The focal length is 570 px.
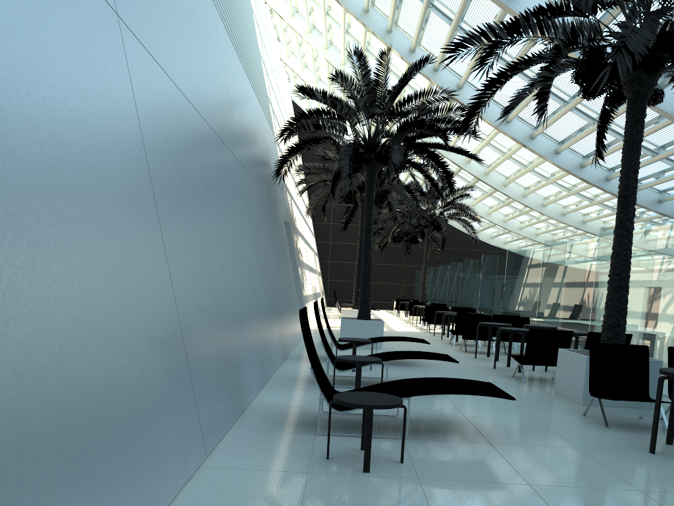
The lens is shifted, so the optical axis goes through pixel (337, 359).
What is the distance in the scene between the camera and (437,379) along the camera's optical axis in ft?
20.0

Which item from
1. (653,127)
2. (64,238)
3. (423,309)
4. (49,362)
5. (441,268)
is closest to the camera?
(49,362)

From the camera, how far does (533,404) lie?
745cm

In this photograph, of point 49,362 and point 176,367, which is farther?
point 176,367

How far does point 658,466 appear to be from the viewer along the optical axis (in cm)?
492

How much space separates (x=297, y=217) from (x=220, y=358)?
1691cm

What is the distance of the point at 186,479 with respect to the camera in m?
3.90

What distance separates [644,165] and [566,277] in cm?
663

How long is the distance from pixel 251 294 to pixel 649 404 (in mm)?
5183

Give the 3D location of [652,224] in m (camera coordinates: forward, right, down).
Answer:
(9.28, 5.10, -2.18)

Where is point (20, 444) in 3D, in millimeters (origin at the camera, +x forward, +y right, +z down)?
(2109, -1162, 310)

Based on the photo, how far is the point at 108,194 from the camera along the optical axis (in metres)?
3.36

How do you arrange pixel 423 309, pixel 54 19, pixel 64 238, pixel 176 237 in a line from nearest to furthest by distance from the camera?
pixel 64 238, pixel 54 19, pixel 176 237, pixel 423 309

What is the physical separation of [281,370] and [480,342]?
7.55 m

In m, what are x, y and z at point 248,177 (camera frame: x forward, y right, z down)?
(9.64, -1.49, -3.06)

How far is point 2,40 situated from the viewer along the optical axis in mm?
2451

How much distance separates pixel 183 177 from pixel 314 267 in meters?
24.7

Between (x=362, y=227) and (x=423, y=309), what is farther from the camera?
(x=423, y=309)

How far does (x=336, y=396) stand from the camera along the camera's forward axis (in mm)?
4569

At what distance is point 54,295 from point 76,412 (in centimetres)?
52

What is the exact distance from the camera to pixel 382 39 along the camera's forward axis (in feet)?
60.6

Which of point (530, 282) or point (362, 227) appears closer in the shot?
point (530, 282)

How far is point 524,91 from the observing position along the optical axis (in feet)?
30.4
